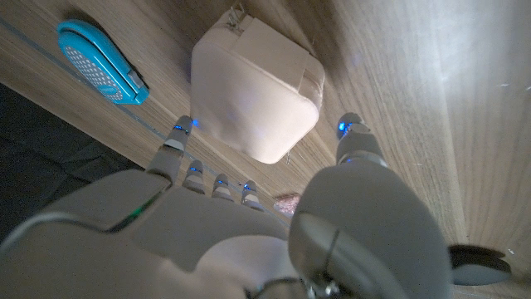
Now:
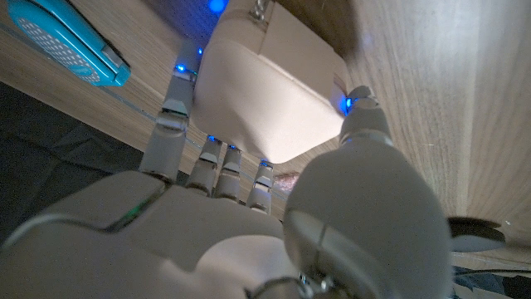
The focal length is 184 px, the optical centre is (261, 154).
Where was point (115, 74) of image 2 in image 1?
[136, 94]
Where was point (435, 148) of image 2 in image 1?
[424, 167]
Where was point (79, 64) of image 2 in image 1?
[107, 84]
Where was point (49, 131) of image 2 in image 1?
[63, 147]
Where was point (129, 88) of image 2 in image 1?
[145, 108]
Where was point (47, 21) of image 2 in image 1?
[88, 49]
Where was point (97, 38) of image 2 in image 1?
[125, 64]
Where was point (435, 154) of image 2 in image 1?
[425, 173]
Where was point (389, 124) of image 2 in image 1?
[381, 146]
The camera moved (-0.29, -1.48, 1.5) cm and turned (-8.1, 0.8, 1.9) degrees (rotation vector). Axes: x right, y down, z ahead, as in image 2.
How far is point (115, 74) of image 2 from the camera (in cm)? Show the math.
Match in image 1: (136, 94)
Lens distortion: small, but non-square pixels can throw off triangulation
Depth by eye ~ 19.7 cm
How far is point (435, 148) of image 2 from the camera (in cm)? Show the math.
Match in image 1: (424, 167)
Lens distortion: small
With the camera's turn undone = (424, 167) rotated by (8.1, -0.8, -1.9) degrees = (420, 136)
Disparity in x = 420 - 435 = -15 px
Pixels from centre = 420 - 261 = 159 px
Depth = (focal length * move right - pixels from centre * move ahead) / disparity = (184 * (-0.29) - 159 * 1.5) / (-15) = (-53.36 - 238.5) / (-15) = -291.86 / (-15) = 19.5 cm
